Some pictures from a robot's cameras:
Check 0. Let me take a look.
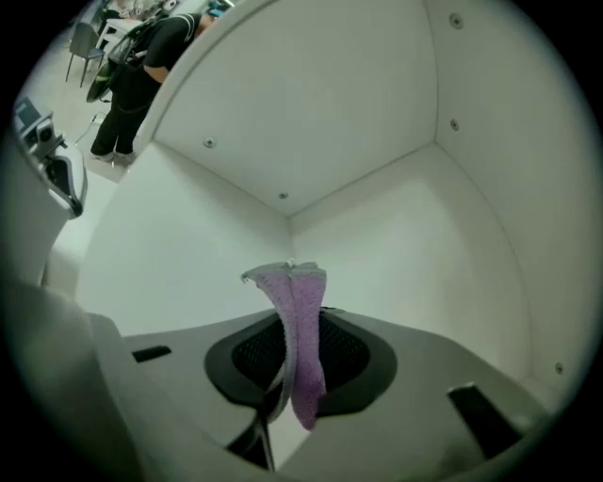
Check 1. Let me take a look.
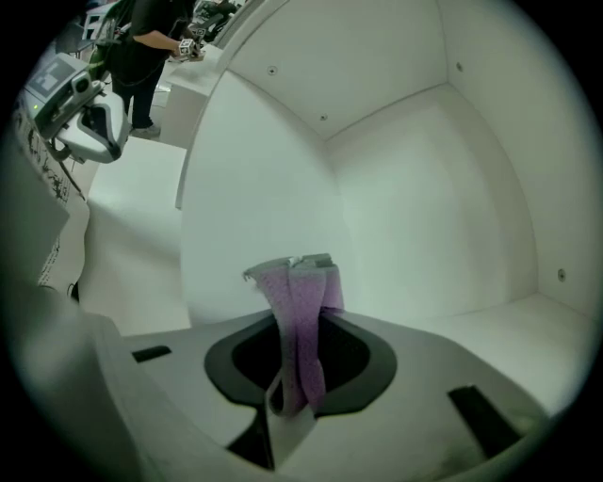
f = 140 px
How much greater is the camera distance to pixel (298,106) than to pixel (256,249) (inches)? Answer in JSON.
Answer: {"estimate_in": 3.2}
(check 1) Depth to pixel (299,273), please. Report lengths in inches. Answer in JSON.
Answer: {"estimate_in": 3.9}
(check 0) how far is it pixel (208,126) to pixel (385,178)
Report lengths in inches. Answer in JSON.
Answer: {"estimate_in": 9.7}
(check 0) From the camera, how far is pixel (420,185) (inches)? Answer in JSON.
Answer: {"estimate_in": 6.5}
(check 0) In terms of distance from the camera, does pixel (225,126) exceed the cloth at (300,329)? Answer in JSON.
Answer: {"estimate": true}
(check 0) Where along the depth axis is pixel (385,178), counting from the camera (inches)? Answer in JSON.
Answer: {"estimate_in": 7.8}
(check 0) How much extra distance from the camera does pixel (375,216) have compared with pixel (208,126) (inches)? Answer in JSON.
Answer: {"estimate_in": 3.5}
